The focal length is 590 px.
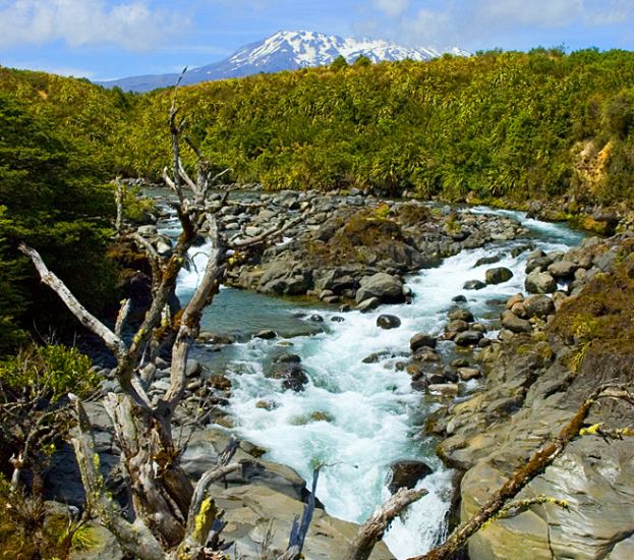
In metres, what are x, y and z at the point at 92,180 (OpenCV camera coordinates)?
(-7.40, -3.27, 19.58)

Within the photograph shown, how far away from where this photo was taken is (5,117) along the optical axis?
59.5ft

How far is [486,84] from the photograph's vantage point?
57.6m

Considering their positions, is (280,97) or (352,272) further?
(280,97)

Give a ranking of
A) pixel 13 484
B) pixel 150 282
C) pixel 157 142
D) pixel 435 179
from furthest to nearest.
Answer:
1. pixel 157 142
2. pixel 435 179
3. pixel 150 282
4. pixel 13 484

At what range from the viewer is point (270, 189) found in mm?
54375

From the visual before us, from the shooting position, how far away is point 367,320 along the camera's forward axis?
22.4 meters

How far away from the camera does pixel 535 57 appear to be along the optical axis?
58.2 m

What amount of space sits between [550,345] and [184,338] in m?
13.5

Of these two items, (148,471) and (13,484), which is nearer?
(148,471)

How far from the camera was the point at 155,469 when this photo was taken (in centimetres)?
535

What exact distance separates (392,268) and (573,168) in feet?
69.3

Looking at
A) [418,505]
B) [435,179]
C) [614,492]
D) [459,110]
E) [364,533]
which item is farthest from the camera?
[459,110]

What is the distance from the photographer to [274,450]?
14.0 metres

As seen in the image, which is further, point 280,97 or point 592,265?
point 280,97

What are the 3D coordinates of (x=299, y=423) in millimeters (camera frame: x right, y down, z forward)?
(-444, 3670, 15266)

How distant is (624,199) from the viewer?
117ft

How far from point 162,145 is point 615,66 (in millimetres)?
44880

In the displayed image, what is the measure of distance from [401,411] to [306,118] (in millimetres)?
52878

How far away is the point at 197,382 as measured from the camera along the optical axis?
16.8 m

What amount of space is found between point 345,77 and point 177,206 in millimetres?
65808

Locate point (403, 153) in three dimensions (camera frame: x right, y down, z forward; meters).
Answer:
(7.20, -10.55, 49.53)

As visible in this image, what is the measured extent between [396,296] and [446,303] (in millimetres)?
2000
